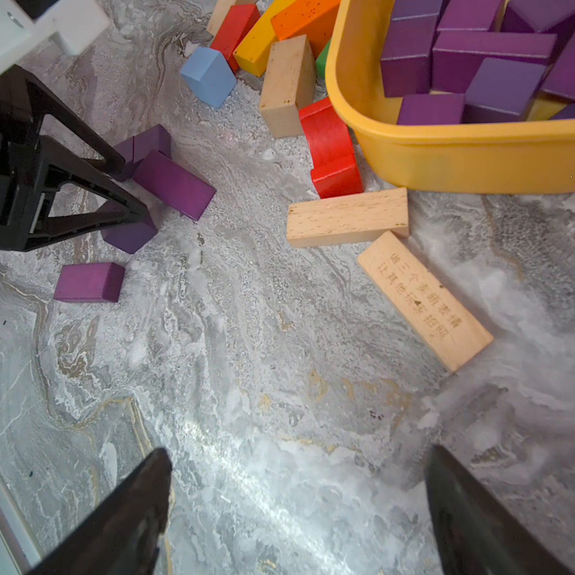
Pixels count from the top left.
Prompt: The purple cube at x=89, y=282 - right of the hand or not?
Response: No

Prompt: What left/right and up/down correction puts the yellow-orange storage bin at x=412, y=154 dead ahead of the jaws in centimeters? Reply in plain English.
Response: 5.6cm to the right and 6.9cm up, roughly.

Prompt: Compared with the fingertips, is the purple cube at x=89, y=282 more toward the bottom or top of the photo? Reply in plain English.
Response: The purple cube at x=89, y=282 is closer to the top edge than the fingertips.

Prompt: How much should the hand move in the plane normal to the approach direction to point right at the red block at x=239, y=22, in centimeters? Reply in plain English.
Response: Go 5.1cm to the left and 15.3cm up.

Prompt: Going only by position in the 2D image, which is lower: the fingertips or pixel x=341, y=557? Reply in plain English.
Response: Pixel x=341, y=557 is lower in the 2D image.

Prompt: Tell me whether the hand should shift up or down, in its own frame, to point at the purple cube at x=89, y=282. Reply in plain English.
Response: You'd move down.

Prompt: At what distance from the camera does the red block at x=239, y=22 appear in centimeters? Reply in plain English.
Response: About 29.3cm.

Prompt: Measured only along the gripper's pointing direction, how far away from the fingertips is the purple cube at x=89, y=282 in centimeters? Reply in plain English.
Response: I'd say 17.0cm.

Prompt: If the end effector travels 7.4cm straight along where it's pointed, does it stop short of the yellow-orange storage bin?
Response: Yes

